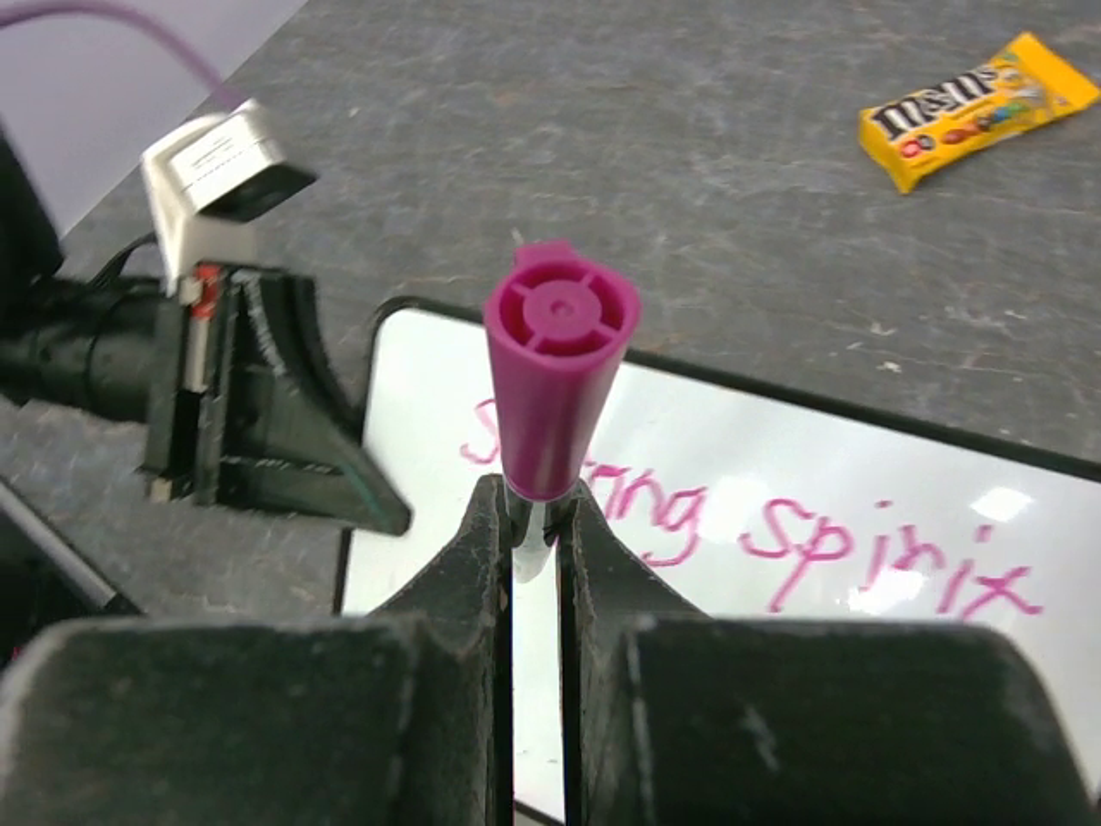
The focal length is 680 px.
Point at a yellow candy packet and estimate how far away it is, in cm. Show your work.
Position in the image: (977, 107)
Opposite edges: (961, 75), (994, 145)
Size in pixels = sqrt((994 - 961)^2 + (145 - 75)^2) = 77 px
Actual size: about 5.0 cm
Depth = focal length * actual size / size in pixels = 680 * 5.0 / 77 = 44.2 cm
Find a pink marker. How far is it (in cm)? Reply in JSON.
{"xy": [556, 386], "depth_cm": 6.3}
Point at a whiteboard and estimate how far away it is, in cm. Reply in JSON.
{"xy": [964, 465], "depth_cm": 21.1}
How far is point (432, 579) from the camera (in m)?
0.095
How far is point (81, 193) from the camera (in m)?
0.573
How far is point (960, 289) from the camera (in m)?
0.389
